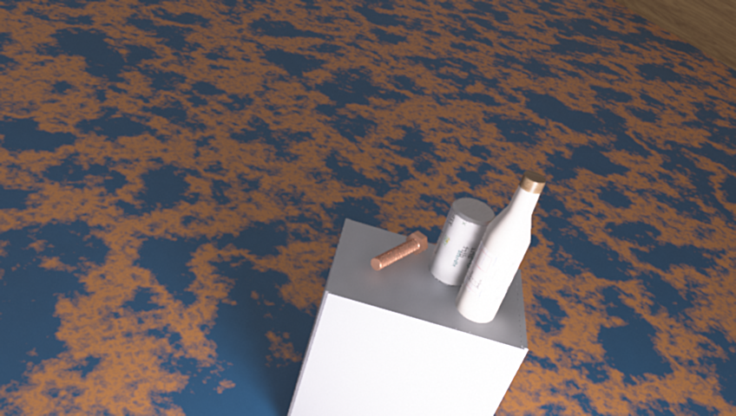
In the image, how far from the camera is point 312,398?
1.116 metres

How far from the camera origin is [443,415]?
110.1 centimetres

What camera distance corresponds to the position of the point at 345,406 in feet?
3.663

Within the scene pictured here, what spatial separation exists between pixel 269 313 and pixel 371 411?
34.1cm

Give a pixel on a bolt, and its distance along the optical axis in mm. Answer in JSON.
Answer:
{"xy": [401, 250], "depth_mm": 1092}

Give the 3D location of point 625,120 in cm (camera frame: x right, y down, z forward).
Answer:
(95.8, -32.5, 271.8)

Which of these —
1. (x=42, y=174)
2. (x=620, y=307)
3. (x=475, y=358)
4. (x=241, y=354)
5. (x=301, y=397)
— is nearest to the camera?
(x=475, y=358)

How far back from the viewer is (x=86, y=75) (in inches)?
76.05

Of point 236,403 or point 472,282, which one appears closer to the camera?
point 472,282

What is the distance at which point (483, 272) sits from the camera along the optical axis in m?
0.998

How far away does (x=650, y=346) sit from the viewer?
1.604 metres

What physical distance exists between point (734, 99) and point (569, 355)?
2.345 m

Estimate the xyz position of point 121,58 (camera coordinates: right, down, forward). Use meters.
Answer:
(-0.699, -0.424, 2.065)

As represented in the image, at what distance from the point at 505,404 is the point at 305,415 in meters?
0.407

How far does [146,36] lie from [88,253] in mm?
1054

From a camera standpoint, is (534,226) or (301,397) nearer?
(301,397)

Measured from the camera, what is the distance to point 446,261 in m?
1.070

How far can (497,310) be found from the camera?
3.520ft

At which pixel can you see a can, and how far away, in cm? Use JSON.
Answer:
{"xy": [460, 240], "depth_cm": 104.4}
